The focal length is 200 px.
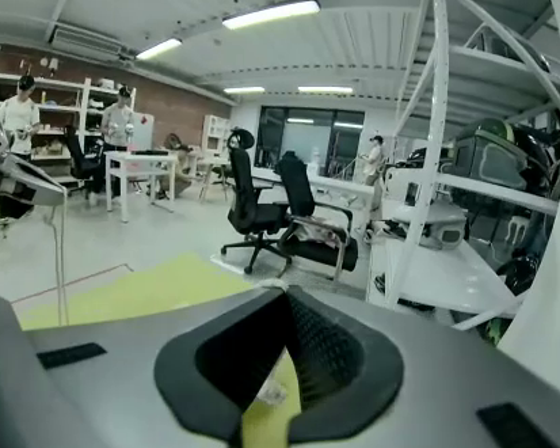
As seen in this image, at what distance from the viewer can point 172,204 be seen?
8.953ft

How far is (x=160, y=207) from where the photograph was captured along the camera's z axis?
2872 mm

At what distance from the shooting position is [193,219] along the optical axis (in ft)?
8.731

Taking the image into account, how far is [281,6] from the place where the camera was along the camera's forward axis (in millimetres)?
1316

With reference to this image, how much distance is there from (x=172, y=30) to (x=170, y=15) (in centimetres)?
46.4

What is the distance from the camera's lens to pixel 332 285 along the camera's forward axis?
166.9cm

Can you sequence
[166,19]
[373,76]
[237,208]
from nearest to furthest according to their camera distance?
[237,208]
[166,19]
[373,76]

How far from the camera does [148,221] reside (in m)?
2.310

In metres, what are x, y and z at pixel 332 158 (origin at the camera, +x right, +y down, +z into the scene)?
(1.285, -1.570, 4.651)

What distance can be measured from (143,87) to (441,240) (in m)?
5.628

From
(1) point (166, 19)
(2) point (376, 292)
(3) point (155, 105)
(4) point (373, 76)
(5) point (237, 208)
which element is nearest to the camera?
(2) point (376, 292)

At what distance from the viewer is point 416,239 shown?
54.5 cm

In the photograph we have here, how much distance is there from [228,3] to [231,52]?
1.558 metres

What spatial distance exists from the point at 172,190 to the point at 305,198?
2017 mm

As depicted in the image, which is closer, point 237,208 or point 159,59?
point 237,208

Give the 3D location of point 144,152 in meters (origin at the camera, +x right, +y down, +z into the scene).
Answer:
(-1.720, -0.833, 2.205)

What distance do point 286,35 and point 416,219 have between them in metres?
3.433

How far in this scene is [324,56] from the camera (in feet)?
9.330

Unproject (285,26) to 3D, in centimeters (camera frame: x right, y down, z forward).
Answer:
(5.1, -280.2, 210.4)

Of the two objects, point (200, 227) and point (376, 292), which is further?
point (200, 227)

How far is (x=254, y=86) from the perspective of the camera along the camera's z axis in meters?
4.264

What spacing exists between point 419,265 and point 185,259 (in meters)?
0.958

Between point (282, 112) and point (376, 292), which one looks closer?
point (376, 292)
